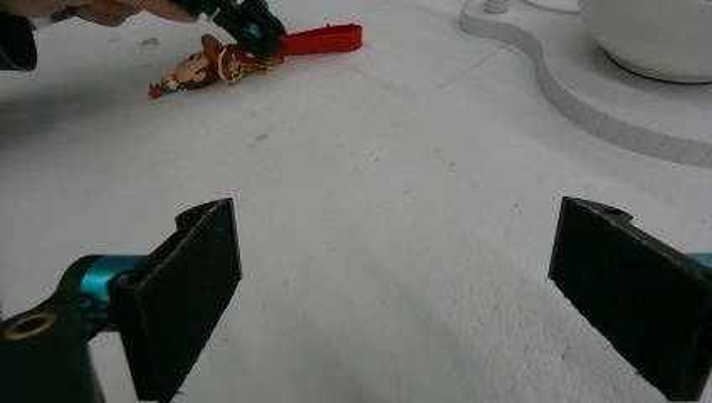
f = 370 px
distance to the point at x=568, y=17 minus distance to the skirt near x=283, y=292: No skirt in this image.
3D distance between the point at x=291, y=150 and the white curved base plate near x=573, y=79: 18.4 cm.
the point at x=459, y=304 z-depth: 15.3 cm.
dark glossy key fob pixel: No dark glossy key fob in view.
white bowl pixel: x=655, y=37
